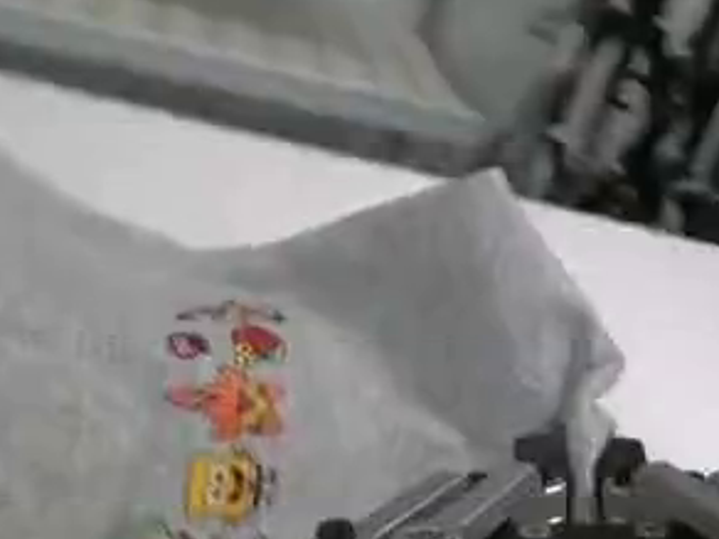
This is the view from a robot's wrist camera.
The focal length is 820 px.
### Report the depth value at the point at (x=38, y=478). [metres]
0.250 metres

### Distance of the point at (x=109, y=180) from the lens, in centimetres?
46.0 centimetres

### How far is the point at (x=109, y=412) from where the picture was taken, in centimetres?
28.7 centimetres

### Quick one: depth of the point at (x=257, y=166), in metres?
0.529 metres

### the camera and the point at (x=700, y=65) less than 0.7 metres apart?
No

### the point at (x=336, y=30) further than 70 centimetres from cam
Yes

